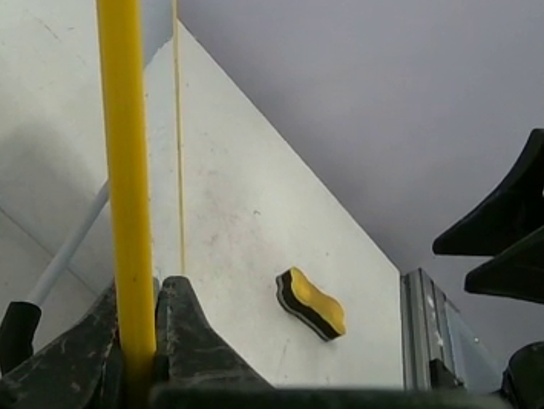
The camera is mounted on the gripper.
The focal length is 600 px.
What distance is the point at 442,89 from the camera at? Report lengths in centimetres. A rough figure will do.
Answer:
78 cm
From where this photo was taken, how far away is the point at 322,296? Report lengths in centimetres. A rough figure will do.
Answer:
55 cm
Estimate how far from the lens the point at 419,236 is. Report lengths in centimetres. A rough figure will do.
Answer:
86 cm
